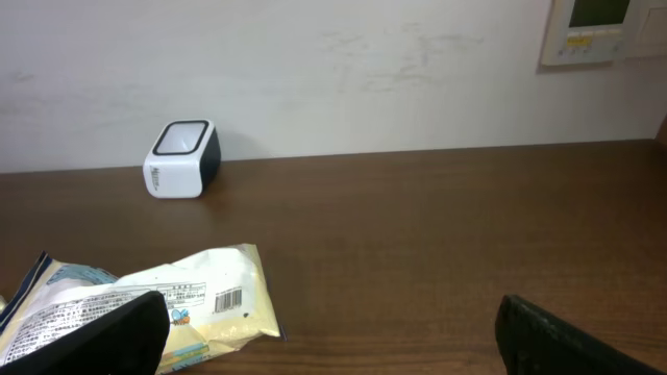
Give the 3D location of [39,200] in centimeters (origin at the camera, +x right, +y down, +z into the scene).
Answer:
(-47.2, 2.3, 54.2)

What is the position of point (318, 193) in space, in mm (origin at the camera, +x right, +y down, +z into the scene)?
(-18, 11, 512)

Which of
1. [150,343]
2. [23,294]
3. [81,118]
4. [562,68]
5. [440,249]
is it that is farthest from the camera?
[81,118]

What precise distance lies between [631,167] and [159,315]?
0.682 m

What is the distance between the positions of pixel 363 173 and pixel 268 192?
0.158 m

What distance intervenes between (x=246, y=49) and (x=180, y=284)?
412 mm

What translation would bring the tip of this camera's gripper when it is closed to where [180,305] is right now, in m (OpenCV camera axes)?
(-0.116, 0.058, 0.167)

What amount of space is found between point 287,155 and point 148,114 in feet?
0.846

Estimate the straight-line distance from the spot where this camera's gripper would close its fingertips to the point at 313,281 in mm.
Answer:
261

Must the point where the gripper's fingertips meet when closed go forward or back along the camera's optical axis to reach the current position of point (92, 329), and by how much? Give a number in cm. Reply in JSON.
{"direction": "back", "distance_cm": 2.6}

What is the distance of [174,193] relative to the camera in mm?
517

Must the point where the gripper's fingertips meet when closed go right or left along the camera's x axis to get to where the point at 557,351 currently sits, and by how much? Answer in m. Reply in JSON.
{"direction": "right", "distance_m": 0.048}

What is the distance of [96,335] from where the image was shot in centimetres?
6.8

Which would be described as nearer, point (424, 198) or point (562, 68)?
point (424, 198)

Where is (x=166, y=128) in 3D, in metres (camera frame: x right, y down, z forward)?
(-0.273, -0.096, 0.560)

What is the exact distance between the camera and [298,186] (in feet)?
1.749

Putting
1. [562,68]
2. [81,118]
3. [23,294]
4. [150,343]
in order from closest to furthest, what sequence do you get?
[150,343] < [23,294] < [562,68] < [81,118]

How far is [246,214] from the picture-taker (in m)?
0.470

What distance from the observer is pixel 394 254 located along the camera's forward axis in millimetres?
378

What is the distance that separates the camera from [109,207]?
0.508 metres

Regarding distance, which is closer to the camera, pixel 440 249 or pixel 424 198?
pixel 440 249

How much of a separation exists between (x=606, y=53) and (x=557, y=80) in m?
0.075

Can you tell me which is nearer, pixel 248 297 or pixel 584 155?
pixel 248 297

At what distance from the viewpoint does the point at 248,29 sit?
53.7 centimetres

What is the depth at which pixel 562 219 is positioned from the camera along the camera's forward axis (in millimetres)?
418

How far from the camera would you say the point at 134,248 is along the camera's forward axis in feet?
1.366

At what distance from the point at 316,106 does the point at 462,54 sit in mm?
257
